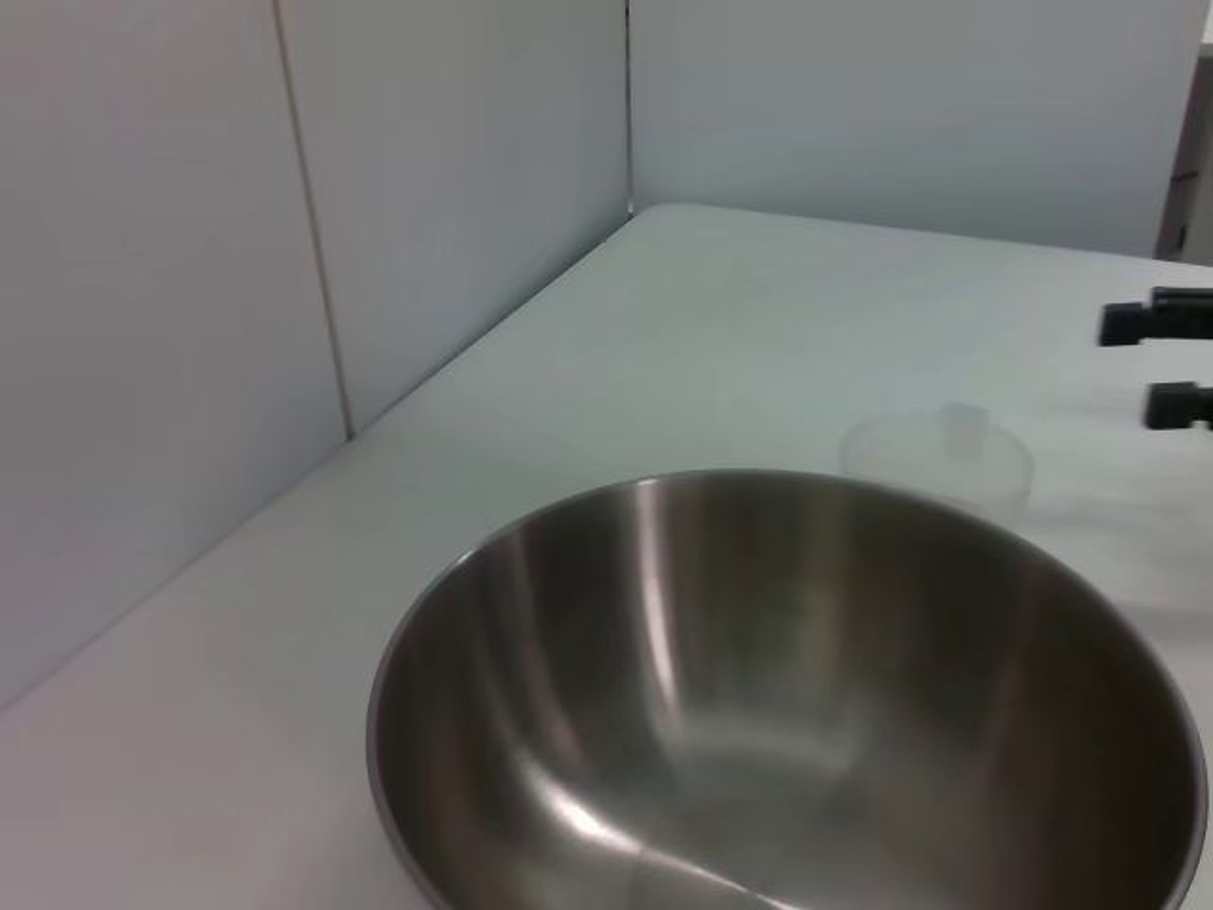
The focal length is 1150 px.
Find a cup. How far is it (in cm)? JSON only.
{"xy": [941, 455], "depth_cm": 57.8}
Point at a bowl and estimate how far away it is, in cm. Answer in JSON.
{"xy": [795, 702], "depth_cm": 42.9}
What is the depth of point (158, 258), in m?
0.473
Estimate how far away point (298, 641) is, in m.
0.482
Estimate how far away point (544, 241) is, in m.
0.786
